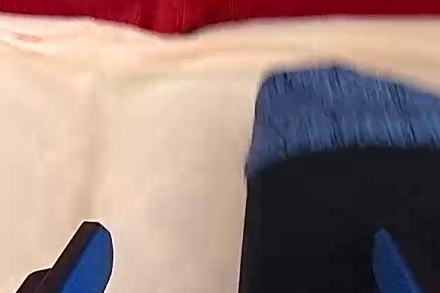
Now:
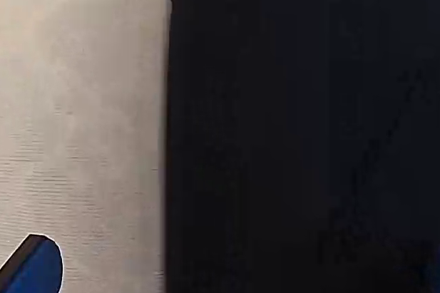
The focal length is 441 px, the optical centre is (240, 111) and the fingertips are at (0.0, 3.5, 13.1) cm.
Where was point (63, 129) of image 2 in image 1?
[163, 289]
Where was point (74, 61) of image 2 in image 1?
[172, 235]
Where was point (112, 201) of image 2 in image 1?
out of view
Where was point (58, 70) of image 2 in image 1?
[159, 242]
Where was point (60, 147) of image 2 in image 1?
out of view
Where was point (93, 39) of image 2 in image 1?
[186, 216]
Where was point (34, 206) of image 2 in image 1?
out of view
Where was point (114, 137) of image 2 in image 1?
out of view
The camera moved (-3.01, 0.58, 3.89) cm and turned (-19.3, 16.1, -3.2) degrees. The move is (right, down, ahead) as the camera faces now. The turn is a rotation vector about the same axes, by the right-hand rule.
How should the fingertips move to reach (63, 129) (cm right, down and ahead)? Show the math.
Match in image 1: (163, 289)
Lens distortion: too large to triangulate
Estimated depth: about 16.1 cm
Right of the camera: about -6.9 cm
Down from the camera: about 0.7 cm
From the fingertips = (right, down, depth) - fingertips = (-6.9, 0.7, 16.1) - (0.0, 3.5, 13.1) = (-6.9, -2.8, 3.0) cm
Between the fingers? no
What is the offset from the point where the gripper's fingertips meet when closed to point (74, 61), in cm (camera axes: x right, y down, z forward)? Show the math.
Match in image 1: (172, 235)
Lens distortion: too large to triangulate
Estimated depth: about 16.4 cm
Right of the camera: about -6.6 cm
Down from the camera: about -2.0 cm
From the fingertips = (right, down, depth) - fingertips = (-6.6, -2.0, 16.4) - (0.0, 3.5, 13.1) = (-6.6, -5.5, 3.3) cm
Between the fingers? no
